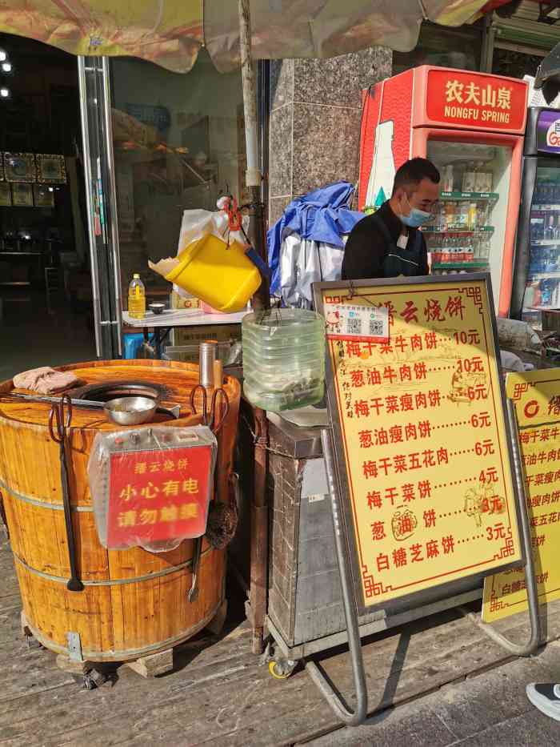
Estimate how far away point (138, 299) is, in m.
3.899
